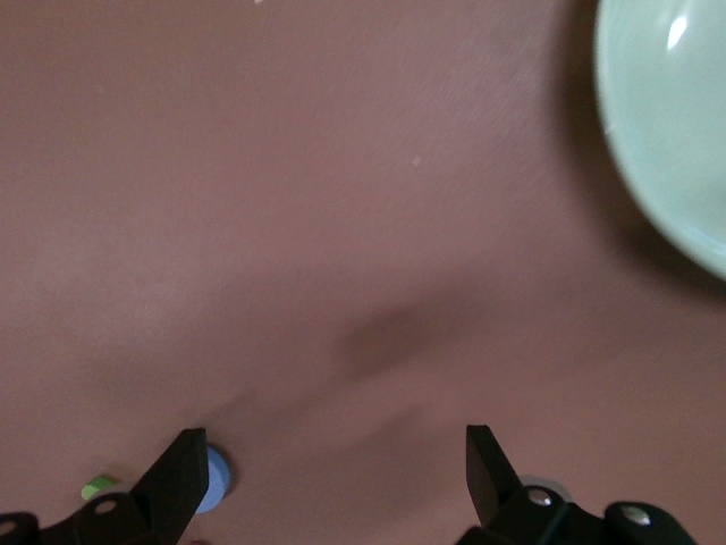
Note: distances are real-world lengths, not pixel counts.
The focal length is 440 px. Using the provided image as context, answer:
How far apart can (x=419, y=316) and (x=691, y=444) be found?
0.461ft

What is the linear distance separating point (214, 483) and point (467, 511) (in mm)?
125

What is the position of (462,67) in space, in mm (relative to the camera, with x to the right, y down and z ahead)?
(41, -88, 186)

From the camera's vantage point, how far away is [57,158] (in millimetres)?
204

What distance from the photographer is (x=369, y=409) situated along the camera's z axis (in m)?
0.21

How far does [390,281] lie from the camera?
20.1 cm

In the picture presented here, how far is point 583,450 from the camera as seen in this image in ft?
0.68

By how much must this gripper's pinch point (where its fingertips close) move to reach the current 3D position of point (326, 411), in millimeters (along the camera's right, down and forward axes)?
(-8, 7, 48)

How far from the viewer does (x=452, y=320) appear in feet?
0.66

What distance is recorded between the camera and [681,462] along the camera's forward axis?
20.4 cm

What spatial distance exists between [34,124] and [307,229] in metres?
0.14

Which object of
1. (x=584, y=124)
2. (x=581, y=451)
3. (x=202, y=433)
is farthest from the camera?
(x=581, y=451)

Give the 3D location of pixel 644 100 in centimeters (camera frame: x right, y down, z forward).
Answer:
(11.4, -7.1, 17.7)

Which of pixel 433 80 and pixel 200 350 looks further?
pixel 200 350

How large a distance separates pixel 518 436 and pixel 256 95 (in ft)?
0.65

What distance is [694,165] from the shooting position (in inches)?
7.09

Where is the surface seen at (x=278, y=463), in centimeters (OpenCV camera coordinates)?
(-4.3, 9.4, 21.8)

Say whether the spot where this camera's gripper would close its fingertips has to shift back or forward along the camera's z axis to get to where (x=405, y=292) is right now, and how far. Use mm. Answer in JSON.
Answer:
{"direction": "forward", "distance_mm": 38}

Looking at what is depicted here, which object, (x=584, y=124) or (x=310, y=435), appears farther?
(x=310, y=435)

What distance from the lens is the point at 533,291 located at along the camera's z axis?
0.20m

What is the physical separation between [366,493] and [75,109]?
0.750 ft

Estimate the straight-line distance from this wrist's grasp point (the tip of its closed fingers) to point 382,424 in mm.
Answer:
53

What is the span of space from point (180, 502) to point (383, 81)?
174 mm

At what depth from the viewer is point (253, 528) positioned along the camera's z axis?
224mm

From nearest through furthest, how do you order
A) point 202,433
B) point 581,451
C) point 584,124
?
point 202,433 → point 584,124 → point 581,451

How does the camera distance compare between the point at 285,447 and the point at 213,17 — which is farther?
the point at 285,447

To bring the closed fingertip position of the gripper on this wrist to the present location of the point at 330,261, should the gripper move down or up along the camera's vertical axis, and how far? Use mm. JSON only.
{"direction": "up", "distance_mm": 66}
